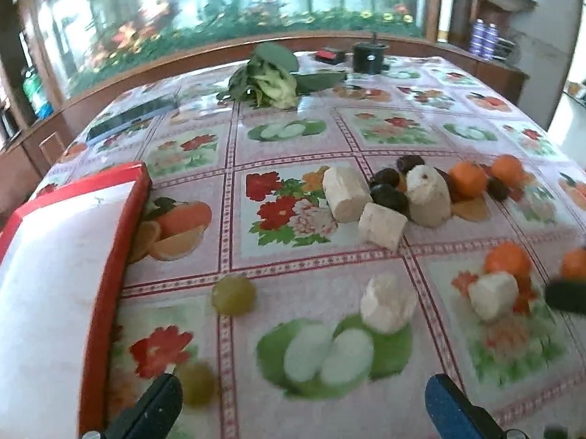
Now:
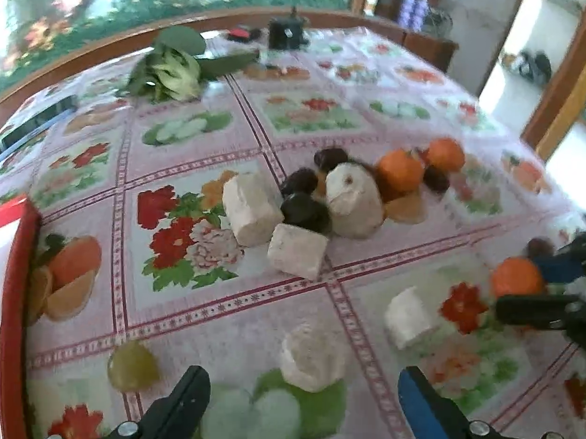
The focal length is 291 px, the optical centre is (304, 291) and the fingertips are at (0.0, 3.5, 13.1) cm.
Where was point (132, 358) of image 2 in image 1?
[234, 290]
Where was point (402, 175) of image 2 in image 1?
[468, 182]
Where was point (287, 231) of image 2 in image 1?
[375, 208]
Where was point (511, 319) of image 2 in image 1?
[558, 308]
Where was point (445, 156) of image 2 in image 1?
[507, 171]
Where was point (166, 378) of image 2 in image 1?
[261, 309]
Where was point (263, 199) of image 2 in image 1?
[357, 185]
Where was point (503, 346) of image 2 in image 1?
[551, 331]
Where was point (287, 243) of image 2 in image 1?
[375, 216]
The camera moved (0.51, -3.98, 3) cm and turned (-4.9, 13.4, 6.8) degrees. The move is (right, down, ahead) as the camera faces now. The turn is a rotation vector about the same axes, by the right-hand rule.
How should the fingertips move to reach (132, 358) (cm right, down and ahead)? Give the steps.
Match in image 1: (234, 290)
Lens distortion: too large to triangulate
Depth by eye ≈ 11.2 cm
Right of the camera ≈ -7.8 cm
Down from the camera ≈ 3.0 cm
Offset = (right, down, depth) − fingertips = (-7.8, 3.0, 11.2) − (0.0, 3.5, 13.1) = (-7.8, -0.5, -1.9) cm
Between the fingers? no
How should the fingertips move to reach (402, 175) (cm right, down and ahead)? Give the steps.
Match in image 1: (468, 182)
Lens distortion: too large to triangulate
Depth by eye ≈ 18.5 cm
Right of the camera ≈ 6.8 cm
Down from the camera ≈ -8.2 cm
Offset = (right, down, depth) − fingertips = (6.8, -8.2, 18.5) − (0.0, 3.5, 13.1) = (6.8, -11.7, 5.4) cm
Between the fingers? no
